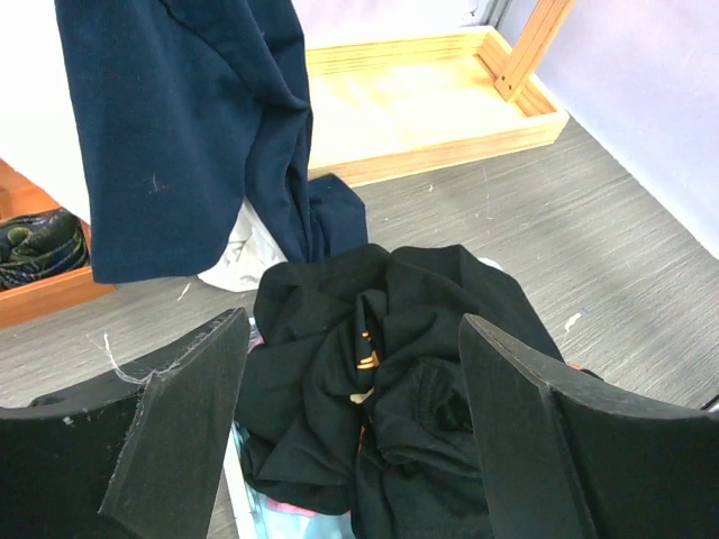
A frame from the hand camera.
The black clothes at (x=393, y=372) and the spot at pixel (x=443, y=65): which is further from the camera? The spot at pixel (x=443, y=65)
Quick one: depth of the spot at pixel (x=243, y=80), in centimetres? 29.6 cm
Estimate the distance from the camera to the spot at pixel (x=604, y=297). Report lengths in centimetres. 55.5 cm
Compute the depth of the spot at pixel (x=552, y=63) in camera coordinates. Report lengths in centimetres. 79.8 cm
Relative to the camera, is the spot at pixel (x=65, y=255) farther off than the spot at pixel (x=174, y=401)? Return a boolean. True
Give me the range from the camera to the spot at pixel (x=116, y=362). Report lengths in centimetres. 42.1 cm
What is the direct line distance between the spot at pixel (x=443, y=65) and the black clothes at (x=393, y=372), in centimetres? 62.8 cm
